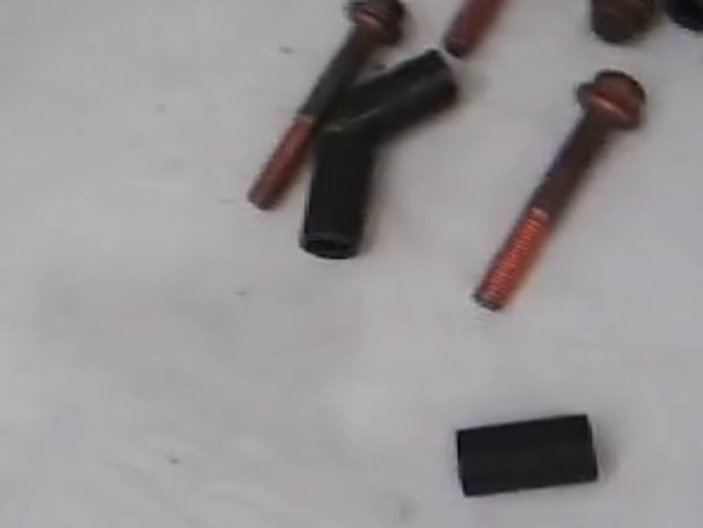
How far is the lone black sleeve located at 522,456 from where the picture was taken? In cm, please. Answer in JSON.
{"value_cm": 29}
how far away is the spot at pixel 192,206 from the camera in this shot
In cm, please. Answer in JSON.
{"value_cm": 36}
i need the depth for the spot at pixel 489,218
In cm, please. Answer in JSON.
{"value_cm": 34}
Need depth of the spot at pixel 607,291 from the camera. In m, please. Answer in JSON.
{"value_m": 0.32}
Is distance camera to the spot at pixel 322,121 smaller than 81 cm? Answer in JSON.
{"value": true}
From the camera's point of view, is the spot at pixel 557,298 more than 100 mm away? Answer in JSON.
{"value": true}
